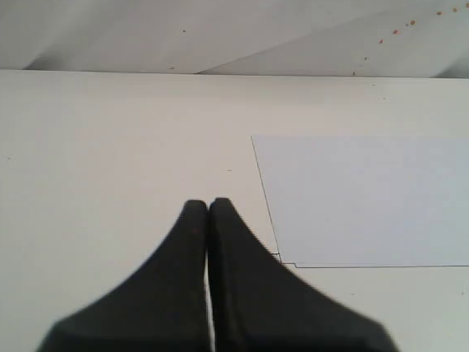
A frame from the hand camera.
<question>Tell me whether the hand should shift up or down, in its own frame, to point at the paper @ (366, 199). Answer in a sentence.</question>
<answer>For pointing at the paper @ (366, 199), the required vertical shift in the end effector's frame is down.</answer>
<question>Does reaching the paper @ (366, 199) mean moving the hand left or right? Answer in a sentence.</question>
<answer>From the hand's current position, the paper @ (366, 199) is to the right.</answer>
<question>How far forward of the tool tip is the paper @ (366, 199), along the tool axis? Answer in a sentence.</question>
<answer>Along where the gripper points, the separation between its tips and the paper @ (366, 199) is 28.6 cm.</answer>
